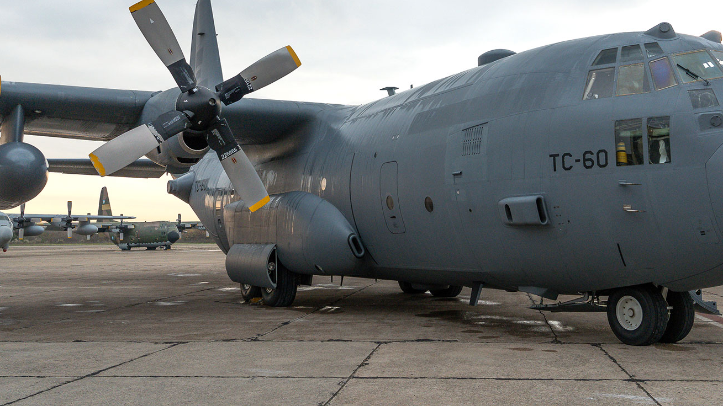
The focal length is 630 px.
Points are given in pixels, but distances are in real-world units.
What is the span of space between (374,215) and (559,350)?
4.40 m

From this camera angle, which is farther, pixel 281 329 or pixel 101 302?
pixel 101 302

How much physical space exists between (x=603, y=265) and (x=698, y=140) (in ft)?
6.23

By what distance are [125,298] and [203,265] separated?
17.3 meters

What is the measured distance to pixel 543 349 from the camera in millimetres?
8141

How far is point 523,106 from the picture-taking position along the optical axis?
859cm

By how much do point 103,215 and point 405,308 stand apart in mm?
57518

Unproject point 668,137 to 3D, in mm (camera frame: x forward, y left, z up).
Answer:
(7056, -3570, 756)

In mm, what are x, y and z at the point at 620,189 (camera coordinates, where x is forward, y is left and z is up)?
(7321, -3094, 159)

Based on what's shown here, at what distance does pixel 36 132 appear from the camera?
1556 centimetres

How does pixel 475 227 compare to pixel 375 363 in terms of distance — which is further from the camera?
pixel 475 227

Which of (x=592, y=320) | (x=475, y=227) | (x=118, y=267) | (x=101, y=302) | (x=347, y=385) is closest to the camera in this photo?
(x=347, y=385)

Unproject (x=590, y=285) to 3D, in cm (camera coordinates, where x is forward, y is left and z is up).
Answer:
(811, -299, -108)

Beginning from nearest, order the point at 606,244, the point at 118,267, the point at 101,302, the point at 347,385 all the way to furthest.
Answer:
the point at 347,385 < the point at 606,244 < the point at 101,302 < the point at 118,267

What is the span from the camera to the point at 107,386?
6596 mm

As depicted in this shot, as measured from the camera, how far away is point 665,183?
7.01 meters

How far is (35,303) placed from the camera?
1612 centimetres

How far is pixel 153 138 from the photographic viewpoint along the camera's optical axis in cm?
1110

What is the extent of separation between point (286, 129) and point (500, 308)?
622cm

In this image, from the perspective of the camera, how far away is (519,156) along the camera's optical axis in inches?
331

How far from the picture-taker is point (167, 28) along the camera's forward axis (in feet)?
38.7

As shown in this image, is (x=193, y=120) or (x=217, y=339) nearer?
(x=217, y=339)

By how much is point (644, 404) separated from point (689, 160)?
2.96 m
